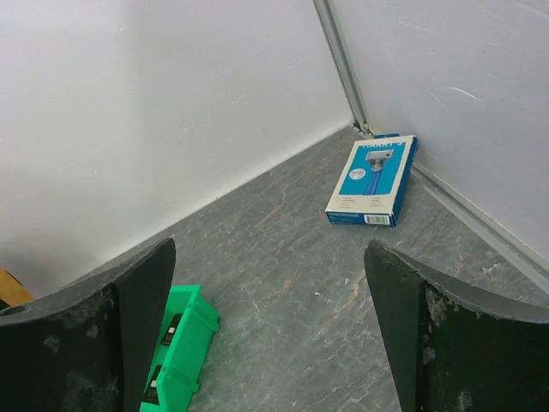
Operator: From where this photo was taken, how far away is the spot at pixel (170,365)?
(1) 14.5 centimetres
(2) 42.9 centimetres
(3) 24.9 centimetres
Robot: 2
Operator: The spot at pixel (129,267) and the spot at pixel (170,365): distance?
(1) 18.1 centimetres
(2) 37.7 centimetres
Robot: 2
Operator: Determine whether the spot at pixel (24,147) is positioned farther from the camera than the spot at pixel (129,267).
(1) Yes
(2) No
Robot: 1
